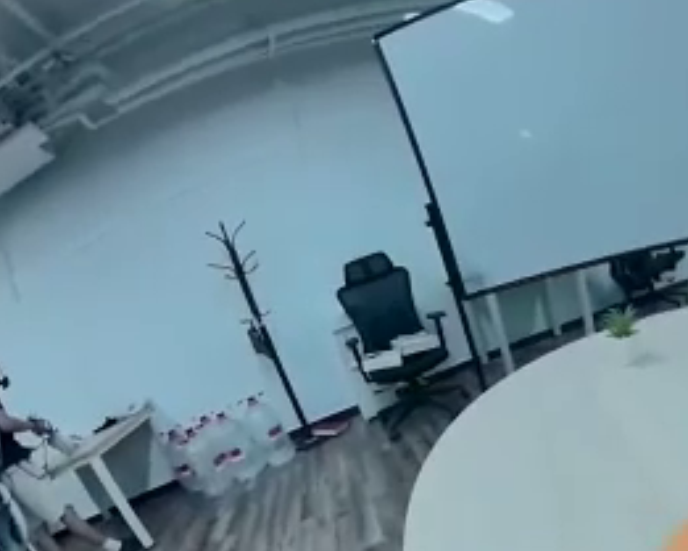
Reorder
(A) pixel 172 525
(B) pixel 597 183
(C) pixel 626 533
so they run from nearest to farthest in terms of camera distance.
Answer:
(C) pixel 626 533
(B) pixel 597 183
(A) pixel 172 525

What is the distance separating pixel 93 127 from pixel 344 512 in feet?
10.34

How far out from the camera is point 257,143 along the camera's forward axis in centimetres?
317.4

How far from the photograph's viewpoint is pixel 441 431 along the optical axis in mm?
2200

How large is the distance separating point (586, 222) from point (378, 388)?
191.7 centimetres

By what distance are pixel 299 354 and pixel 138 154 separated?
6.661 feet

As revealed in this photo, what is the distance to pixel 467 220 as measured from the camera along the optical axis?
1.25 m

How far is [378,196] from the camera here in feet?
10.32

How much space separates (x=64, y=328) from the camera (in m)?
3.02

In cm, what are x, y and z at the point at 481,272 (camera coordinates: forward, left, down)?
(124.5, -42.9, -2.3)

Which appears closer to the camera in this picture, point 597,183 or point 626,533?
point 626,533

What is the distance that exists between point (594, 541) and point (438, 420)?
2327 mm

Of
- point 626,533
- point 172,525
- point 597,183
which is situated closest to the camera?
point 626,533

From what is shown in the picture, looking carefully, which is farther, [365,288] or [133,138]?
[133,138]

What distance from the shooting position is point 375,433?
8.431ft

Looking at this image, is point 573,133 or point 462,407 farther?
point 462,407

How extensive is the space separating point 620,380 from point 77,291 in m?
3.61

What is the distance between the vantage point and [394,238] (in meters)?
3.12

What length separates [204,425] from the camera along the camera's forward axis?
106.43 inches

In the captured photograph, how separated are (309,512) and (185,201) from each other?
7.983ft

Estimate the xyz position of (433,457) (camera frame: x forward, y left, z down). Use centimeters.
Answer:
(46.7, -11.6, 23.2)

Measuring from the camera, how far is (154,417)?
2.97m

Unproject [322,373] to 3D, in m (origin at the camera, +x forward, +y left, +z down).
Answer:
(3.013, 0.171, 0.736)
